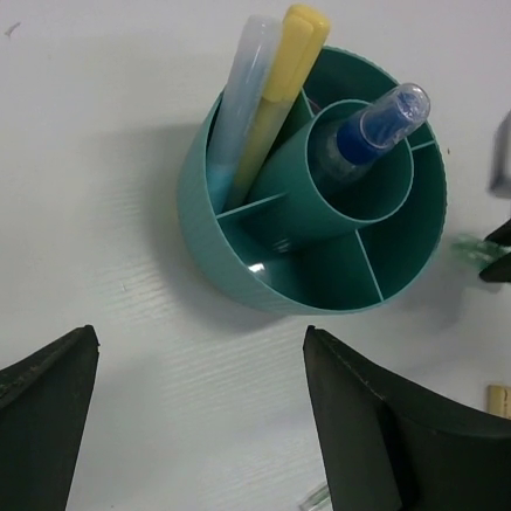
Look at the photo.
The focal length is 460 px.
the tiny tan block lateral displacement = 239 mm to the right.
tool tip to the tiny tan block along axis = 80 mm.
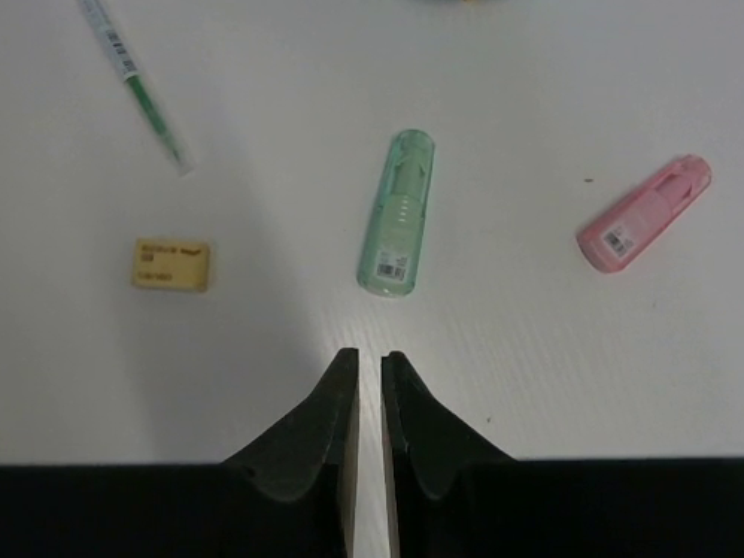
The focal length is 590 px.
the tiny tan block at x=164, y=263 lateral displacement = 95 mm to the left.
tool tip to the tiny tan block at x=164, y=263 along axis = 104 mm.
